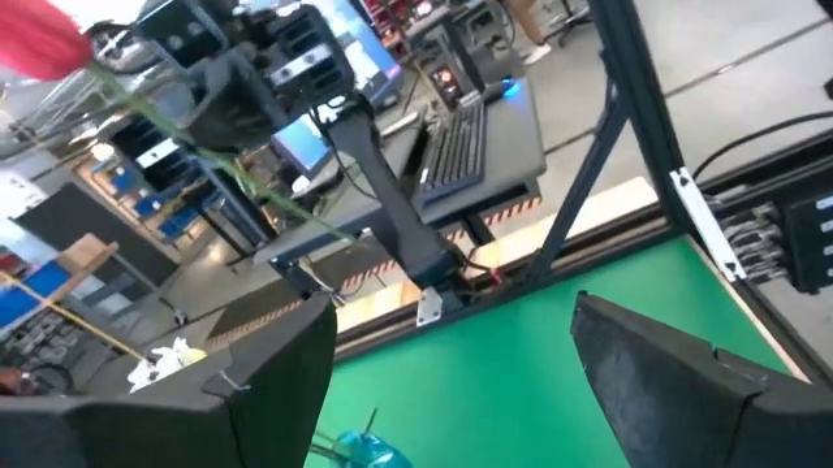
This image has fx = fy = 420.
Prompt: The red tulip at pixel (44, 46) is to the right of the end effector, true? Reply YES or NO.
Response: NO

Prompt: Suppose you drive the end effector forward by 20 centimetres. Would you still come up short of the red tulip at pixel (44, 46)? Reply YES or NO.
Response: NO

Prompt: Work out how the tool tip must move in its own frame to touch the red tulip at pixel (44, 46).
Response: 16.2 centimetres to the left, then 7.1 centimetres up, then 8.8 centimetres forward

